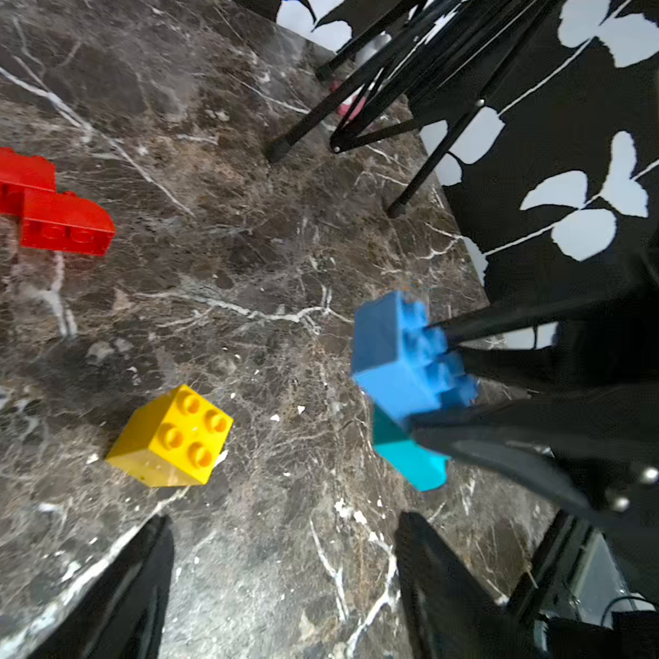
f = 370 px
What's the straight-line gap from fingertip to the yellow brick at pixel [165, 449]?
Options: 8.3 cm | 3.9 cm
8.3 cm
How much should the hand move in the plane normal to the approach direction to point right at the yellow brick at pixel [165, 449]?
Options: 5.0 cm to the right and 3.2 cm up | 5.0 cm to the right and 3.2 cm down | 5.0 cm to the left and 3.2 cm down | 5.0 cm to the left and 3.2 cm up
5.0 cm to the left and 3.2 cm down
